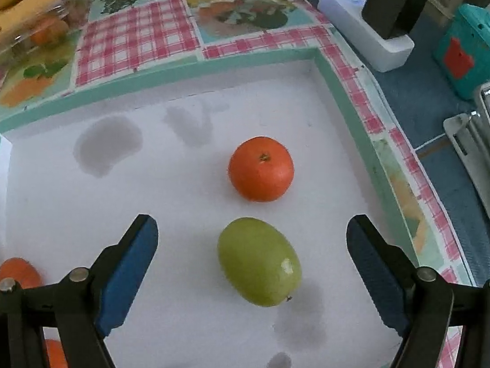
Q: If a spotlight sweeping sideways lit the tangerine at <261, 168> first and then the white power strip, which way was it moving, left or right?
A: right
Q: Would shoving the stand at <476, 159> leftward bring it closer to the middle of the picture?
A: yes
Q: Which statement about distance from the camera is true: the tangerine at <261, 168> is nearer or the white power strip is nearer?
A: the tangerine is nearer
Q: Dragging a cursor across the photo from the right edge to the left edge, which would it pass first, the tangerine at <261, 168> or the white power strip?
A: the white power strip
